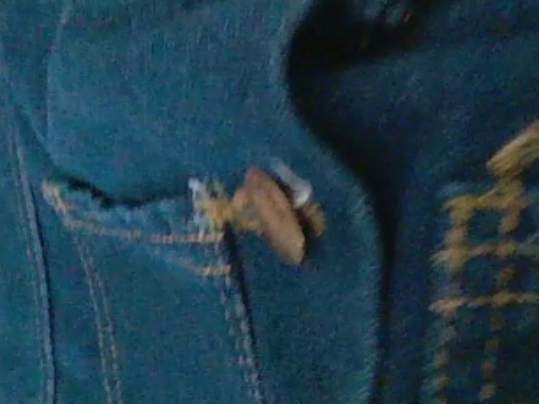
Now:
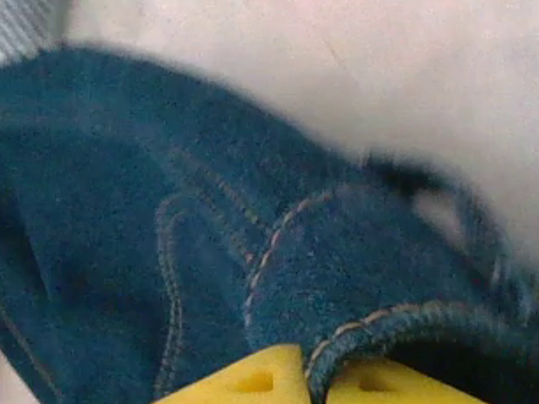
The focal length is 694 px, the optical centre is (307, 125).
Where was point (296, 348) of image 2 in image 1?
on the gripper
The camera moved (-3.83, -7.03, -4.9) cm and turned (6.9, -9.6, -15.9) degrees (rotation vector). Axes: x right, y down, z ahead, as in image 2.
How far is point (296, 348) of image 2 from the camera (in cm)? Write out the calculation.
In image 1: it moves with the camera, so can't triangulate
Estimated depth ≈ 8.9 cm
